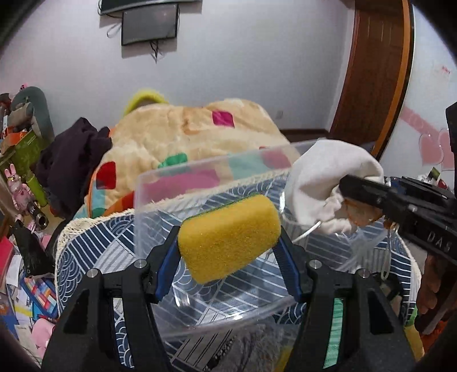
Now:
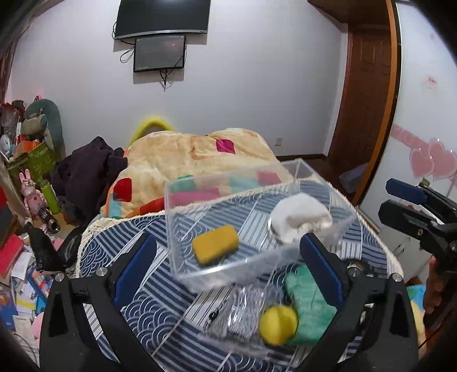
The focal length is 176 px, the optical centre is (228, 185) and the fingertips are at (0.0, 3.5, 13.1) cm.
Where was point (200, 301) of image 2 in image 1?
[193, 340]
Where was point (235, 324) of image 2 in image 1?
out of view
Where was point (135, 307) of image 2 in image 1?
[118, 340]
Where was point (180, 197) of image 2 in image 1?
[167, 187]
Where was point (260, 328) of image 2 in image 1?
out of view
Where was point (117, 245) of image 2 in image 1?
[90, 258]
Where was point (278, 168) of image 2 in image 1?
[288, 150]
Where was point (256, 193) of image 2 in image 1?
[265, 180]
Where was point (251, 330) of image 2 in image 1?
out of view
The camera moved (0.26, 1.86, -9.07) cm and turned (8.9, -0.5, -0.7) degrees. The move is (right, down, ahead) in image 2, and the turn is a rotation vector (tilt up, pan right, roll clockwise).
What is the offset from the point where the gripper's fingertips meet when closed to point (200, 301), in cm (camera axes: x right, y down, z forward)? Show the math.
In image 1: (193, 340)
Lens distortion: too large to triangulate
Depth ≈ 18.9 cm
Right of the camera ≈ -3.7 cm
Down from the camera ≈ 14.9 cm
Offset = (right, down, depth) - fingertips = (-3.7, 14.9, 18.9) - (0.0, 3.5, 13.1) = (-3.7, 11.4, 5.8) cm
Between the fingers? no
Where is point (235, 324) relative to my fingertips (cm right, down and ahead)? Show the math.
In image 1: out of view, so can't triangulate
Depth ≈ 13.4 cm
Right of the camera ≈ 0.7 cm
Down from the camera ≈ 13.9 cm
Offset = (right, down, depth) - fingertips = (0.7, 13.9, 13.4) - (0.0, 3.5, 13.1) = (0.7, 10.4, 0.3) cm
Between the fingers? no
